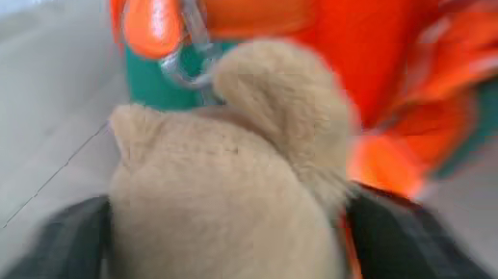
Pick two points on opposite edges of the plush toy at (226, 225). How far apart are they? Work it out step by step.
Real span: about 5.3 cm
Edges: (112, 222), (339, 228)
Span in pixels = sqrt((339 - 112)^2 + (228 - 222)^2) = 227 px
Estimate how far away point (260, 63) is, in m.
0.081
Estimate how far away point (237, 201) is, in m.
0.078
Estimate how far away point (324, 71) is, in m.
0.082
